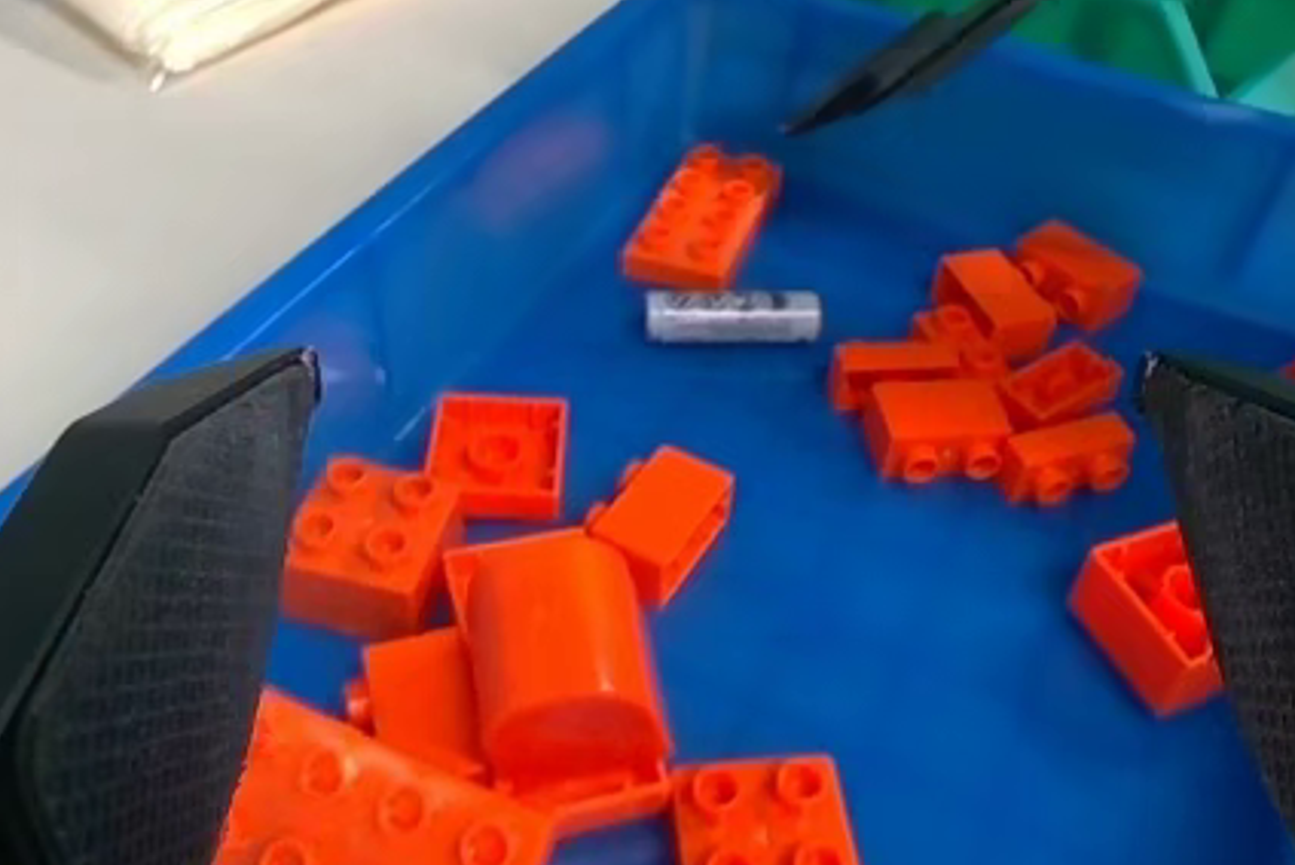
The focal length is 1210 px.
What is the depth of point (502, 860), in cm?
19.1
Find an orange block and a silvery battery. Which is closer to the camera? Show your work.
Orange block: pixel (358, 842), depth ≈ 19.5 cm
Silvery battery: pixel (737, 316), depth ≈ 31.0 cm
Comparison: 19.5 < 31.0
Answer: orange block
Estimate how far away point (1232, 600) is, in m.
0.086
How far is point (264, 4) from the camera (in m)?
0.448
